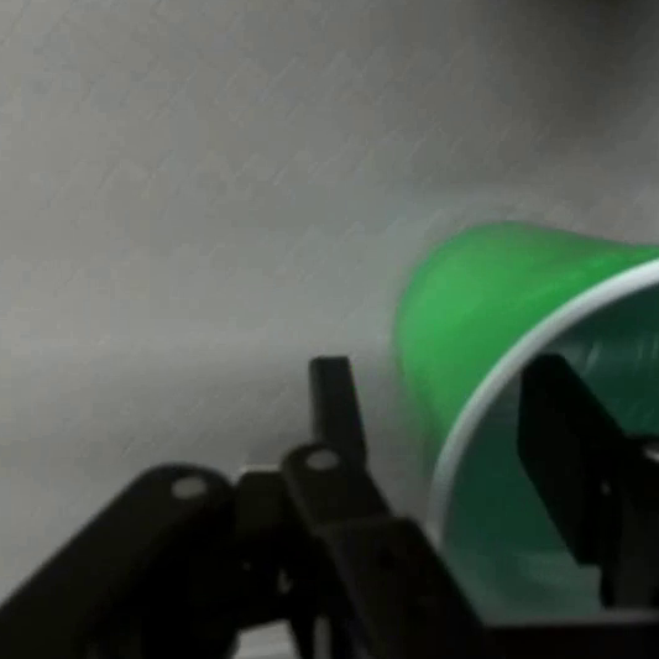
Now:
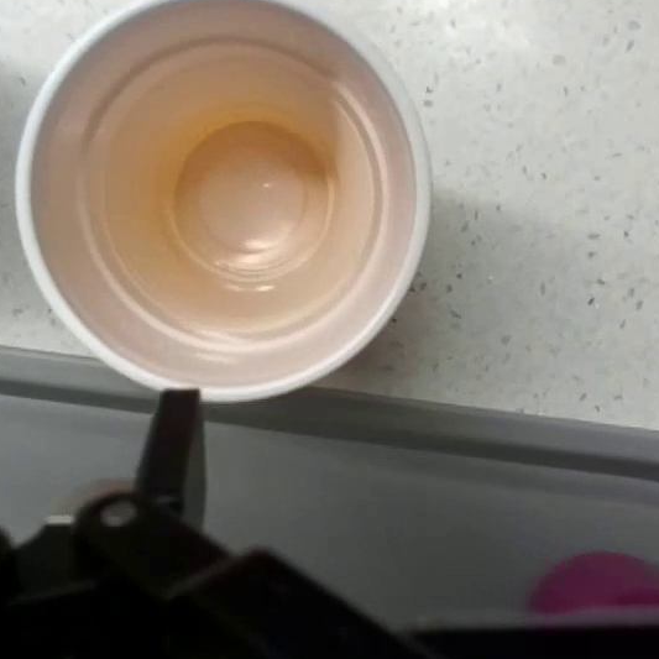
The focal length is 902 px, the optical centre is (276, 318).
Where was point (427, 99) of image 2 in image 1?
out of view
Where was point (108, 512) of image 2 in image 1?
on the gripper
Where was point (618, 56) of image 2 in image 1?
out of view
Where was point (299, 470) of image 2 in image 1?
out of view
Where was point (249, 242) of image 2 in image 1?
out of view
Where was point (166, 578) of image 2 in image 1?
on the gripper
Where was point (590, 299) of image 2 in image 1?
out of view
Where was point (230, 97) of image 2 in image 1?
out of view
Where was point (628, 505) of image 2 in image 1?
out of view
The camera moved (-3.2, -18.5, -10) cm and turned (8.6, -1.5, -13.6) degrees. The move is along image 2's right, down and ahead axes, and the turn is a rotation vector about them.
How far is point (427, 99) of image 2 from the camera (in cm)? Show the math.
In image 1: out of view, so can't triangulate
Depth: about 31.2 cm
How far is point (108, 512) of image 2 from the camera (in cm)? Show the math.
In image 1: it moves with the camera, so can't triangulate
Depth: about 11.3 cm
